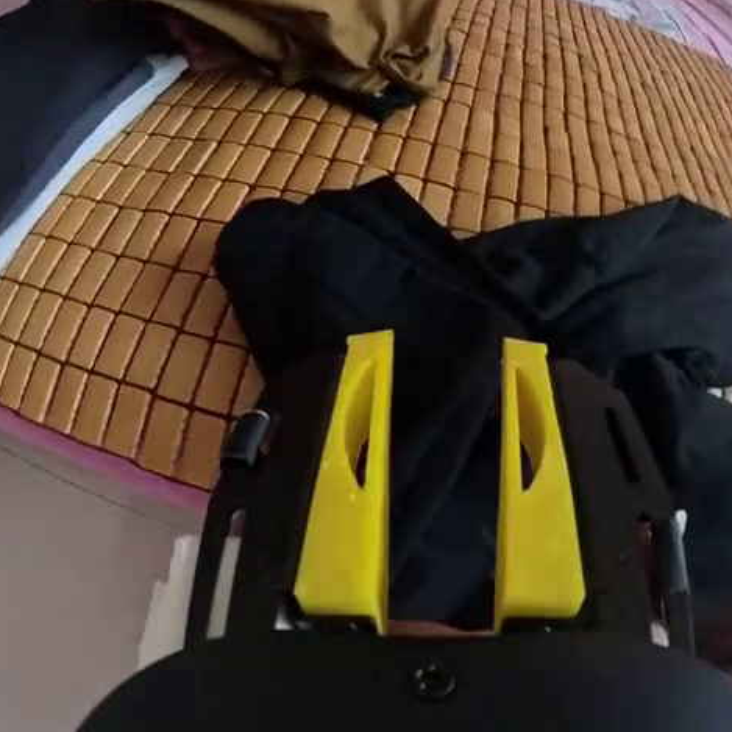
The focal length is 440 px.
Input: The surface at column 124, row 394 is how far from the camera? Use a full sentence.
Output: The distance between the lens and the surface at column 124, row 394 is 0.239 m.
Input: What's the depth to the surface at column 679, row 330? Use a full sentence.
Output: The z-distance from the camera to the surface at column 679, row 330 is 0.252 m.
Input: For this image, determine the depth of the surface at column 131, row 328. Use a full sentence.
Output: The camera sees the surface at column 131, row 328 at a depth of 0.253 m.
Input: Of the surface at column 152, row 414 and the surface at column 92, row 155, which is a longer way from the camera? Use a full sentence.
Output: Given the surface at column 152, row 414 and the surface at column 92, row 155, the farther one from the lens is the surface at column 92, row 155.
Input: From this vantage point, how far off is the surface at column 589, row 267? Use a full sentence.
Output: The photo places the surface at column 589, row 267 at a depth of 0.248 m.
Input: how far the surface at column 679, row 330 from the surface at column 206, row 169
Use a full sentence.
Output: The estimated distance from the surface at column 206, row 169 to the surface at column 679, row 330 is 0.367 m.
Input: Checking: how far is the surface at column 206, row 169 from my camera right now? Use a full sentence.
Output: The surface at column 206, row 169 sits 0.304 m from the camera.
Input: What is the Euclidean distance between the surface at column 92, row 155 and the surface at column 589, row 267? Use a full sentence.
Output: The Euclidean distance from the surface at column 92, row 155 to the surface at column 589, row 267 measures 0.390 m.
